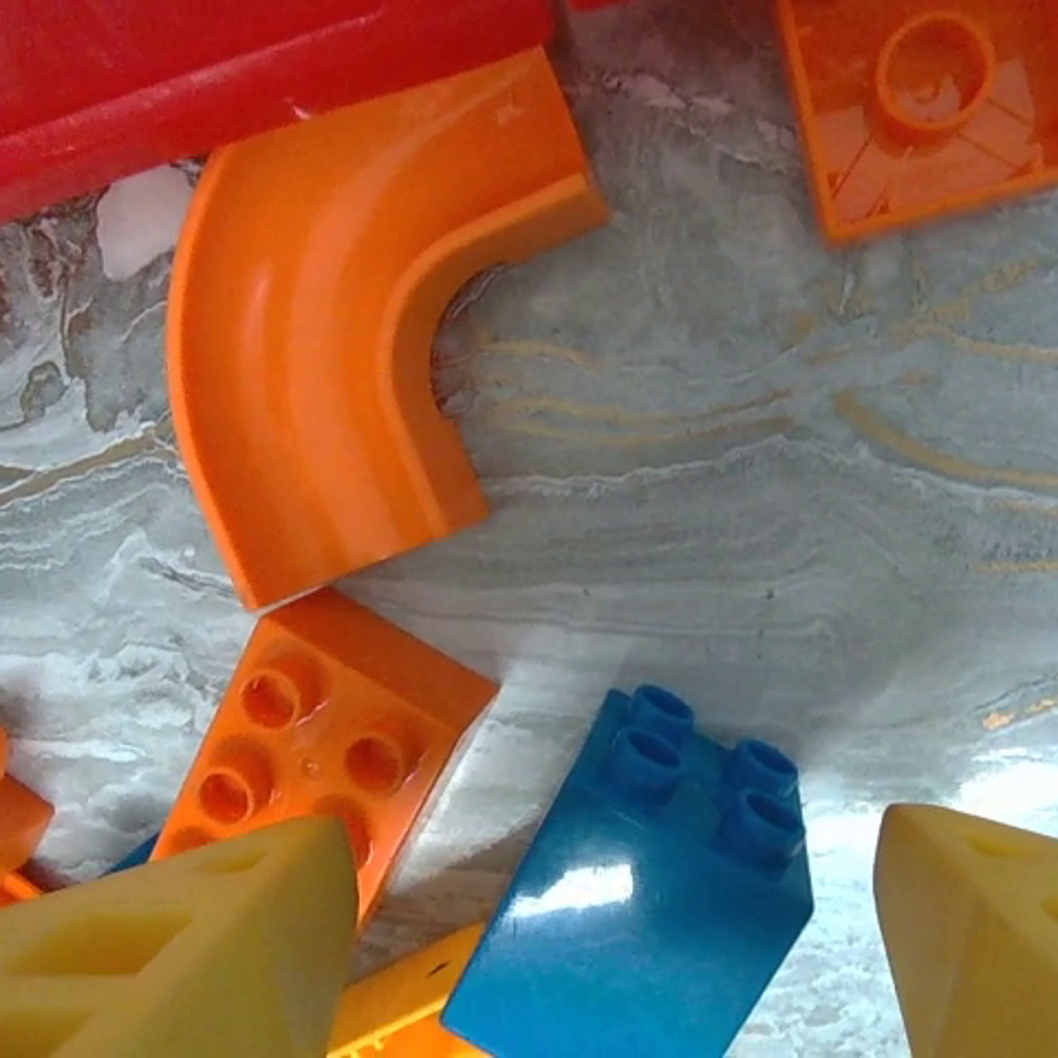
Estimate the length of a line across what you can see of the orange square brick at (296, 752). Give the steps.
Real span ≈ 3.1 cm
Edge pixels: (218, 708), (415, 819)
Apparent span = sqrt((415 - 218)^2 + (819 - 708)^2) = 226 px
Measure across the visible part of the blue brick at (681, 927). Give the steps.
Real span ≈ 3.2 cm
Edge pixels: (527, 846), (773, 975)
Apparent span = sqrt((773 - 527)^2 + (975 - 846)^2) = 278 px
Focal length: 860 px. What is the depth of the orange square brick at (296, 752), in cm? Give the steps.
Distance = focal length * real span / apparent span = 860 * 3.1 / 226 = 11.8 cm
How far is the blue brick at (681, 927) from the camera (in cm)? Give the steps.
Distance = focal length * real span / apparent span = 860 * 3.2 / 278 = 9.9 cm
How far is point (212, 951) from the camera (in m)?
0.064
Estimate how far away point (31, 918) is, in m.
0.069
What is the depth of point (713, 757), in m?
0.121
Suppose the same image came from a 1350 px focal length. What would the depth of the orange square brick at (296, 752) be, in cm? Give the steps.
Distance = focal length * real span / apparent span = 1350 * 3.1 / 226 = 18.5 cm
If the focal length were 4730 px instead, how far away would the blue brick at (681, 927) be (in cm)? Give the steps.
Distance = focal length * real span / apparent span = 4730 * 3.2 / 278 = 54.4 cm
